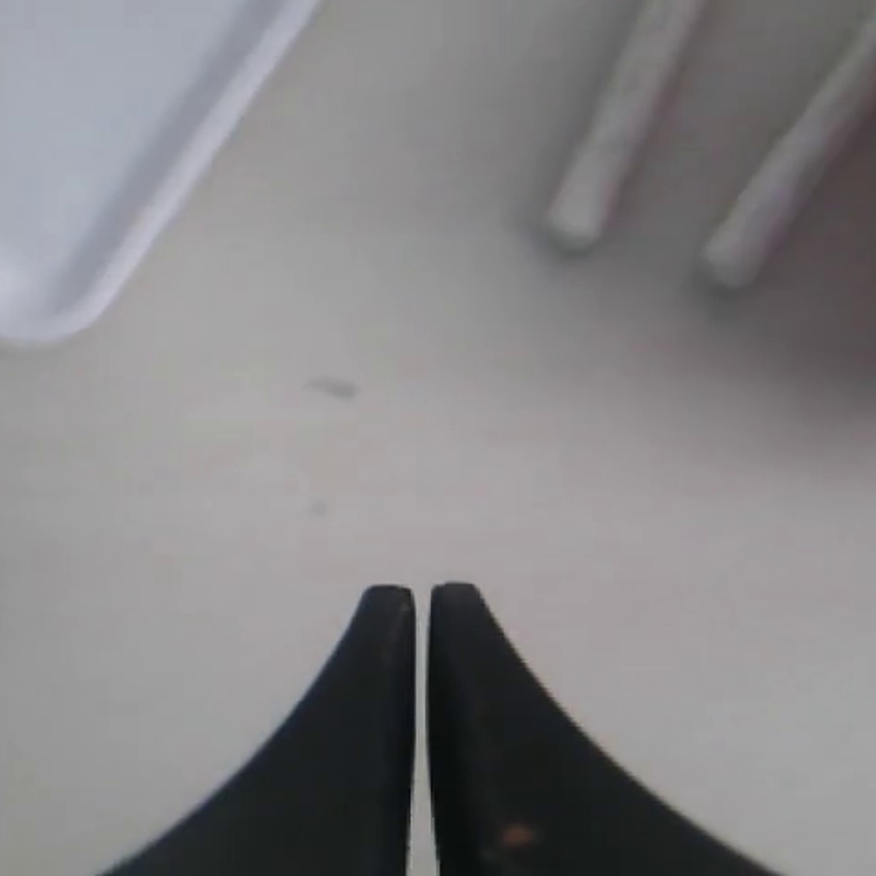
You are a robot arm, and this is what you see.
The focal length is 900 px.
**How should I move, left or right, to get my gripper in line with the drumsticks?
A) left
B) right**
B

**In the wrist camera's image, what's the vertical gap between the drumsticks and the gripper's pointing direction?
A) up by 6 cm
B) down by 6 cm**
A

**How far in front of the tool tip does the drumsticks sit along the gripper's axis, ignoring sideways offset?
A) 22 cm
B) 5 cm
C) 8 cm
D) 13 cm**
D

